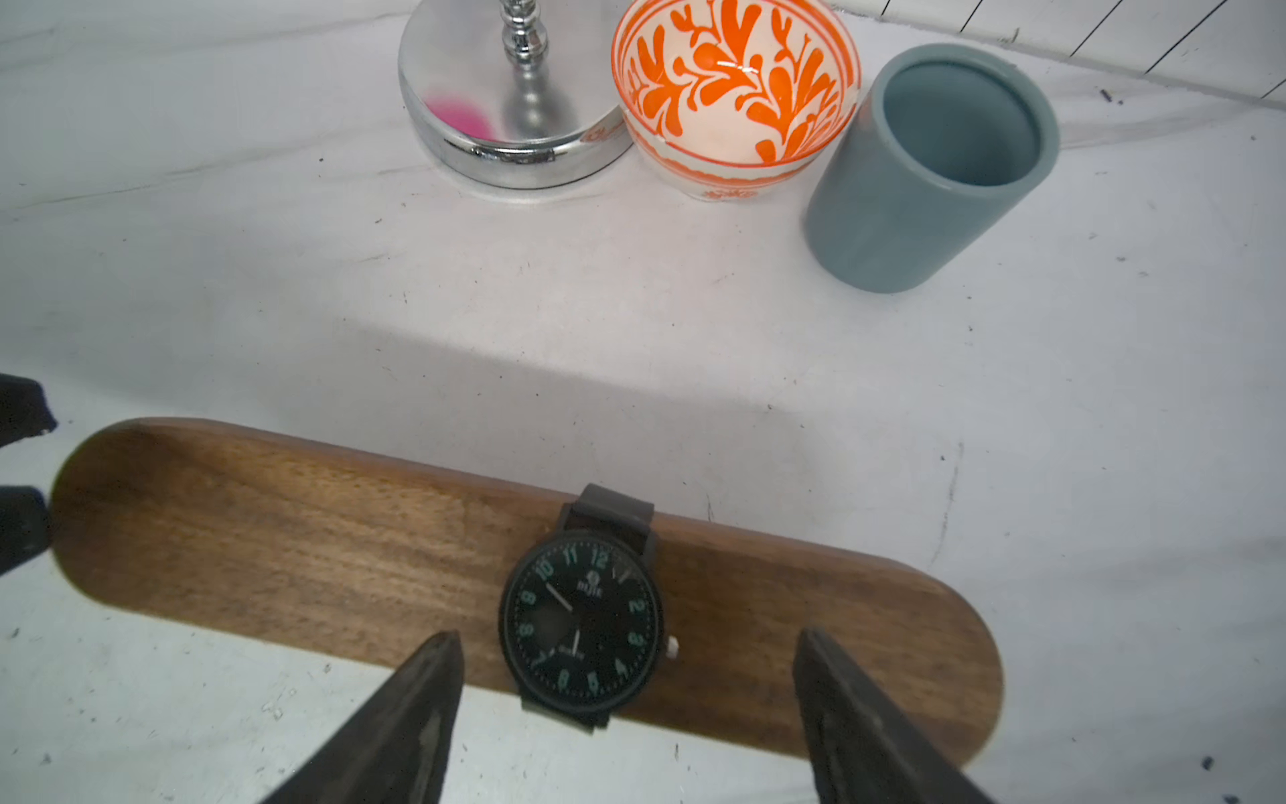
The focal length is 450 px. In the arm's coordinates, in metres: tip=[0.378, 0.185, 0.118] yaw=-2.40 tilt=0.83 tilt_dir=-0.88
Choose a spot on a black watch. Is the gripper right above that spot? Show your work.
Black watch: pixel (581, 619)
Where the gripper would land: (623, 649)
Gap right in the picture ≈ -0.011 m
Gap up in the picture ≈ 0.006 m
Picture right, in the arm's axes = (cos(yaw), sin(yaw)) = (cos(-2.40), sin(-2.40)) = (-0.737, -0.675)
Picture up, in the arm's axes = (-sin(yaw), cos(yaw)) = (0.675, -0.737)
Move = gap right * picture right + gap up * picture up = -0.011 * (-0.737, -0.675) + 0.006 * (0.675, -0.737) = (0.012, 0.003) m
Target = tip + move = (0.378, 0.185) + (0.012, 0.003) = (0.390, 0.188) m
Length of the move = sqrt(0.012^2 + 0.003^2) = 0.012 m
Lined up (within 0.02 m)? 0.012 < 0.02, so yes
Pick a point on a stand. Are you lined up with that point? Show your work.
Stand: pixel (279, 550)
Where the gripper would land: (623, 649)
Gap right in the picture ≈ -0.093 m
Gap up in the picture ≈ 0.021 m
Picture right, in the arm's axes = (cos(yaw), sin(yaw)) = (cos(-2.40), sin(-2.40)) = (-0.737, -0.675)
Picture up, in the arm's axes = (-sin(yaw), cos(yaw)) = (0.675, -0.737)
Move = gap right * picture right + gap up * picture up = -0.093 * (-0.737, -0.675) + 0.021 * (0.675, -0.737) = (0.083, 0.047) m
Target = tip + move = (0.378, 0.185) + (0.083, 0.047) = (0.461, 0.232) m
Length of the move = sqrt(0.083^2 + 0.047^2) = 0.095 m
Lined up (within 0.02 m)? 0.095 >= 0.02, so no
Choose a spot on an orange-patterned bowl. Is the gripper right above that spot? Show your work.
Orange-patterned bowl: pixel (735, 91)
Where the gripper would land: (623, 649)
Gap right in the picture ≈ 0.064 m
Gap up in the picture ≈ 0.255 m
Picture right, in the arm's axes = (cos(yaw), sin(yaw)) = (cos(-2.40), sin(-2.40)) = (-0.737, -0.675)
Picture up, in the arm's axes = (-sin(yaw), cos(yaw)) = (0.675, -0.737)
Move = gap right * picture right + gap up * picture up = 0.064 * (-0.737, -0.675) + 0.255 * (0.675, -0.737) = (0.125, -0.231) m
Target = tip + move = (0.378, 0.185) + (0.125, -0.231) = (0.503, -0.046) m
Length of the move = sqrt(0.125^2 + (-0.231)^2) = 0.263 m
Lined up (within 0.02 m)? 0.263 >= 0.02, so no
